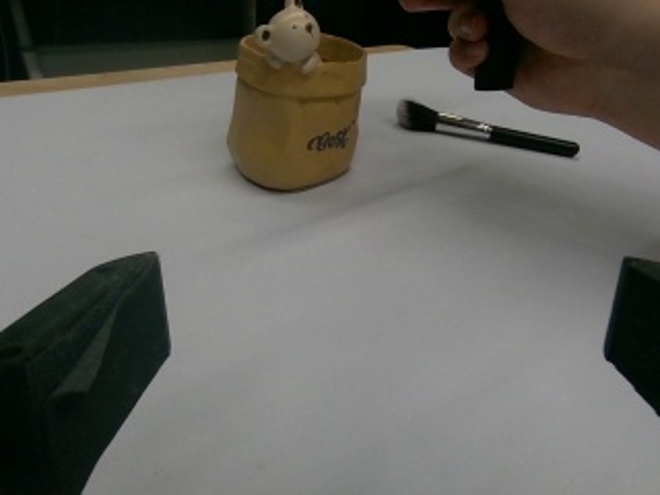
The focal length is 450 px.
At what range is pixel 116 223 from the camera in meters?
0.239

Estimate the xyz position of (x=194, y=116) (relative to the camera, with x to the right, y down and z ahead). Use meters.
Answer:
(-0.108, -0.105, 0.360)

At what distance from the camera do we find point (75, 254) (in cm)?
21.7

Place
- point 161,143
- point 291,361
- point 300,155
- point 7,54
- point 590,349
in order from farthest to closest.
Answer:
point 7,54 > point 161,143 > point 300,155 > point 590,349 > point 291,361

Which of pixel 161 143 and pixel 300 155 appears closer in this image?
pixel 300 155

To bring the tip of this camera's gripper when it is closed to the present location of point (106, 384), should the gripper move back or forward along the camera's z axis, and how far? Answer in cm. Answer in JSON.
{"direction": "back", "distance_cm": 4.3}

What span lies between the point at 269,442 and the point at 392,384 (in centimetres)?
5.2

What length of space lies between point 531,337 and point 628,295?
13.0cm

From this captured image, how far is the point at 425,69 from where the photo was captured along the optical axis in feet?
1.757

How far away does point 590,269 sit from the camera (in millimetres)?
246

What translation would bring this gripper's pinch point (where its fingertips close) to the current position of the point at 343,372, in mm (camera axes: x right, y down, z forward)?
(-7, 42, 63)

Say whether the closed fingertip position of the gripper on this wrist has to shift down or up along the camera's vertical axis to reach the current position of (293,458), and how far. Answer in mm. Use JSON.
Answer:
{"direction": "down", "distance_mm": 62}

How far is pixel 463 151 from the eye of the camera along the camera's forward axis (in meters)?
0.354

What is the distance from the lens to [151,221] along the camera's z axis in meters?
0.244

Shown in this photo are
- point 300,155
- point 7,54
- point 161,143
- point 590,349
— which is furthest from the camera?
point 7,54

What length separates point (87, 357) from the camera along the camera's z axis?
65 millimetres

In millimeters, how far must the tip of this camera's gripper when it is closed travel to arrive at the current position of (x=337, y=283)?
105

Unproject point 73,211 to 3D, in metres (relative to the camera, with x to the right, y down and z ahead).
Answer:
(-0.138, -0.019, 0.244)

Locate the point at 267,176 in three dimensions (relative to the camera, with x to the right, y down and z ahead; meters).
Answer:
(-0.038, -0.043, 0.271)

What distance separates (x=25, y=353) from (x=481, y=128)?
0.371 meters

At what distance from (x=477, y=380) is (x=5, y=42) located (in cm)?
171.4

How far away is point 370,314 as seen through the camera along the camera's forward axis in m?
0.203

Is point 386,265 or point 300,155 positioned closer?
point 386,265

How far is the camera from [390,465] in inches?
5.84

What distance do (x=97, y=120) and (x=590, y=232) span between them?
354mm

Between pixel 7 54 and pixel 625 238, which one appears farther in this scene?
pixel 7 54

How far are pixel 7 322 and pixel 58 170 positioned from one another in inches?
5.09
